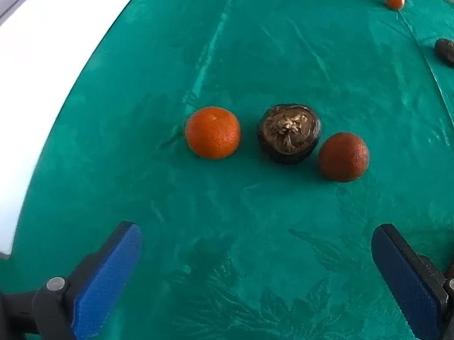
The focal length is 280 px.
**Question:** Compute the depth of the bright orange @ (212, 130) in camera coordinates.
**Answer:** Depth: 6.4in.

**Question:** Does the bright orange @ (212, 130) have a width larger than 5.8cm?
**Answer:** No

